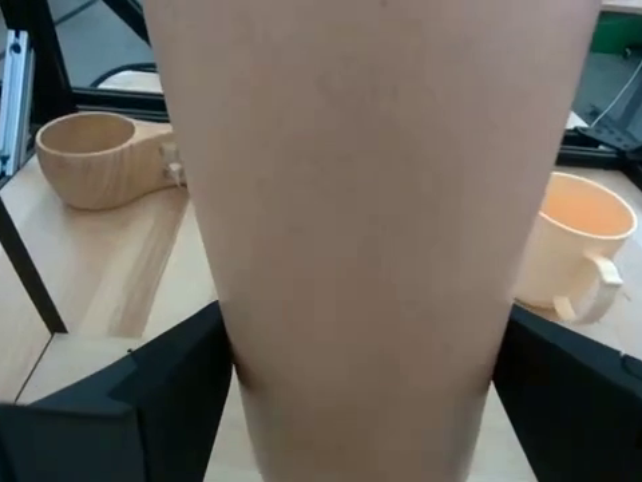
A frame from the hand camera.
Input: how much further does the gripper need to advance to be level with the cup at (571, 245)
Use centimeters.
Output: About 19.4cm.
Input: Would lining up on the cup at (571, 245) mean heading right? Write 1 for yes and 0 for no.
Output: 1
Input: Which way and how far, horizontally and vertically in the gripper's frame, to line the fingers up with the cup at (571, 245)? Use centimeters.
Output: Right 17.4cm, down 5.4cm.
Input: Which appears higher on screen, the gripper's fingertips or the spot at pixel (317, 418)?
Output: The gripper's fingertips.
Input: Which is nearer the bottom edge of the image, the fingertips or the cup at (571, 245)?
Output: The fingertips.
